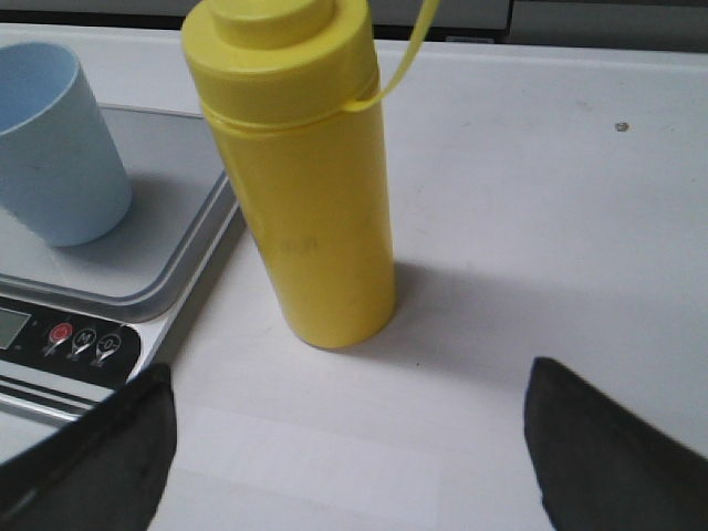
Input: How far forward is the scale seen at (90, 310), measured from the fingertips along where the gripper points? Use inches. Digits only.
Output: 6.1
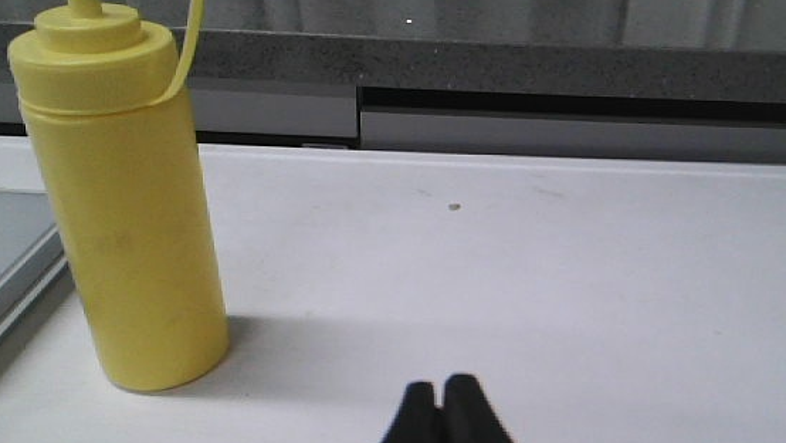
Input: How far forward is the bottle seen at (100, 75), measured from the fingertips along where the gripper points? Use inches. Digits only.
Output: 6.4
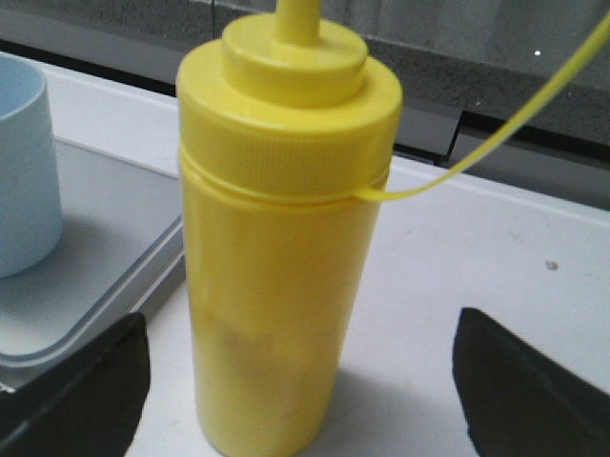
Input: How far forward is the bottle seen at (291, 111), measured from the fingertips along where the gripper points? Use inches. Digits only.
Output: 0.4
